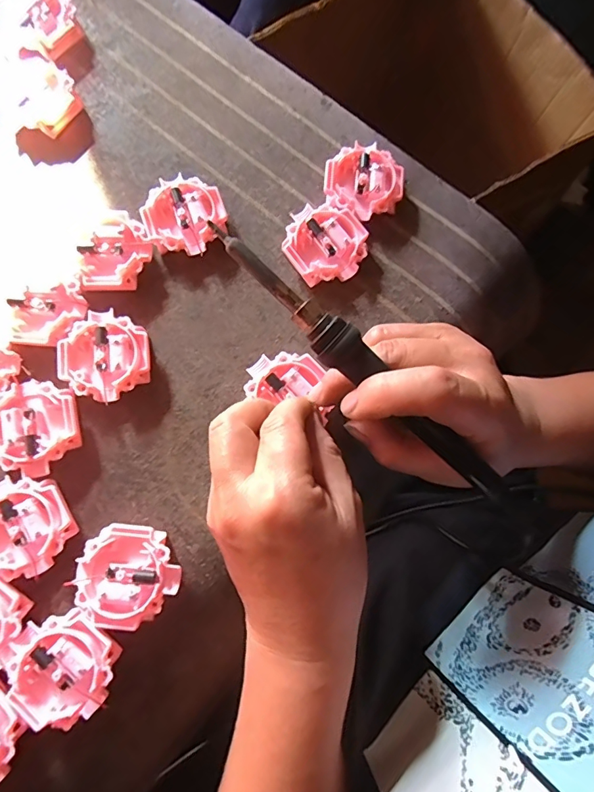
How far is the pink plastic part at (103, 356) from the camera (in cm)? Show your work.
Edges: (109, 309), (109, 403)
Real size ≈ 5.8 cm
Apparent size = 403 − 309 = 94 px
Focal length ≈ 450 px
Depth = focal length × real size / apparent size = 450 × 5.8 / 94 = 27.8 cm
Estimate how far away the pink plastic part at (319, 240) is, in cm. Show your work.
Edges: (281, 246), (367, 246)
Real size ≈ 5.7 cm
Apparent size = 367 − 281 = 86 px
Depth = focal length × real size / apparent size = 450 × 5.7 / 86 = 29.8 cm
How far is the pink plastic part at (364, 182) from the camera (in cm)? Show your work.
Edges: (323, 182), (404, 182)
Real size ≈ 5.6 cm
Apparent size = 404 − 323 = 81 px
Depth = focal length × real size / apparent size = 450 × 5.6 / 81 = 31.1 cm
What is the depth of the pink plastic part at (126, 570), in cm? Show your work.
Edges: (70, 583), (181, 583)
Real size ≈ 6.2 cm
Apparent size = 181 − 70 = 111 px
Depth = focal length × real size / apparent size = 450 × 6.2 / 111 = 25.1 cm
